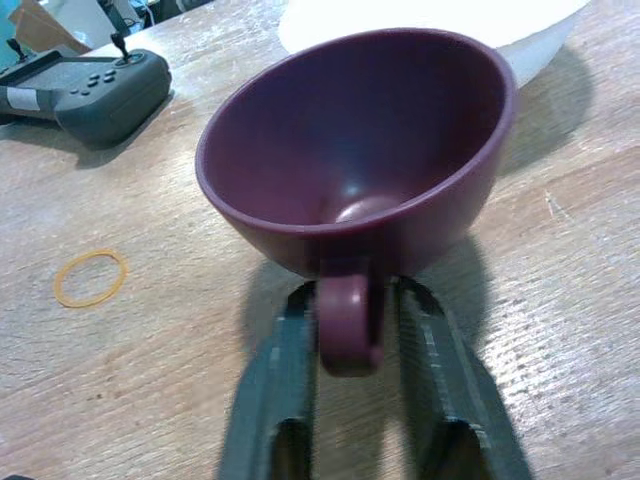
Find the depth of the maroon cup at (356, 149). Report lengths in cm. Format: JSON

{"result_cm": 16.3}

Quick one: depth of pixel (149, 323) in cm? Format: JSON

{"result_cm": 18.4}

depth from camera for pixel (509, 116)
Report lengths in cm. Format: JSON

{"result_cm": 9.1}

